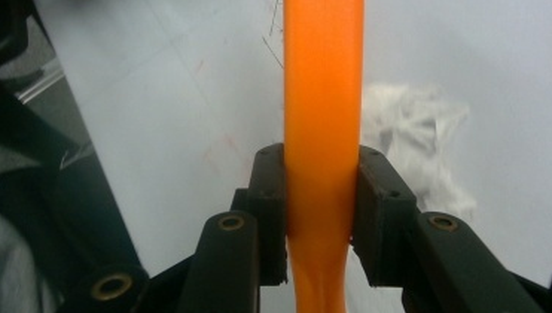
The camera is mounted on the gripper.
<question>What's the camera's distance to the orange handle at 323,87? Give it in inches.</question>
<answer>Approximately 3.3 inches.</answer>
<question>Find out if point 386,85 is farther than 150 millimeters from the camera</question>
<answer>yes</answer>
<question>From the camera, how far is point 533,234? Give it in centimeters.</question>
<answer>Around 19.5 centimeters.</answer>
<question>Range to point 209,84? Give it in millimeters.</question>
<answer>About 279 millimeters from the camera.</answer>
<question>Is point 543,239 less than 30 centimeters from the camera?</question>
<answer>yes</answer>
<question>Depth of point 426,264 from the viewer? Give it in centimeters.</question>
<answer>Close to 6.3 centimeters.</answer>
